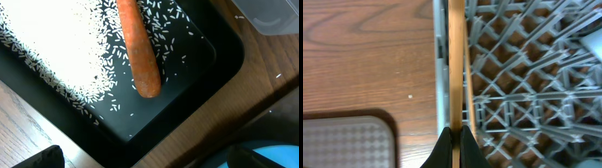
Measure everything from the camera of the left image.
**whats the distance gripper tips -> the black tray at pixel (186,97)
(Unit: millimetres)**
126 mm from the fingertips.

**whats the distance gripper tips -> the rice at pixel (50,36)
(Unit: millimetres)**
168 mm from the fingertips.

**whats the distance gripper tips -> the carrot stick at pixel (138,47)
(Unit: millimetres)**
113 mm from the fingertips.

